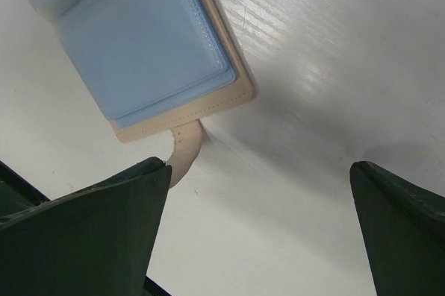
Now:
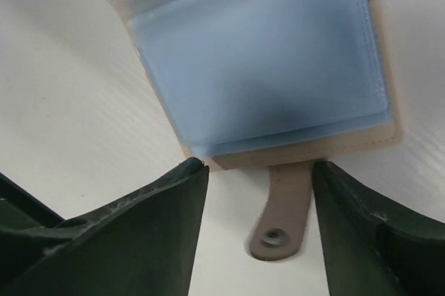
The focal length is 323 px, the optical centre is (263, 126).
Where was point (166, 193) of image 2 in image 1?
on the gripper
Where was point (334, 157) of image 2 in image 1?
[210, 117]
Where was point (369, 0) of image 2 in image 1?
out of view
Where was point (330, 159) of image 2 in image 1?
[206, 118]
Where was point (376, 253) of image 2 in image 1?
on the gripper
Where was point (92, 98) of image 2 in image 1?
[43, 86]
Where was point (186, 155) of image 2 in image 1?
[114, 129]
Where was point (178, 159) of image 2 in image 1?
[107, 132]
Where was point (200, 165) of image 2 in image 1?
on the gripper
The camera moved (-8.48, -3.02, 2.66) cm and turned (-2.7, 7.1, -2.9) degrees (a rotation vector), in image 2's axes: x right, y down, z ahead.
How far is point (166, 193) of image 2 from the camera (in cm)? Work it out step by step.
In image 1: it moves with the camera, so can't triangulate
Estimated depth ≈ 9.8 cm
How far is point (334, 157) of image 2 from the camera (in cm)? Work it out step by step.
In image 1: (210, 117)
Lens distortion: small
With the camera's turn undone = (210, 117) rotated by (2.7, -7.1, 2.9) degrees = (169, 97)
Parallax in x = 169 − 334 = -165 px
Pixels from centre = 169 − 263 = -94 px
Depth = (focal length × move right − pixels from centre × move ahead) ÷ parallax = (323 × (-8.48) − (-94) × 2.66) ÷ (-165) = (-2739.04 − (-250.04)) ÷ (-165) = -2489 ÷ (-165) = 15.1 cm
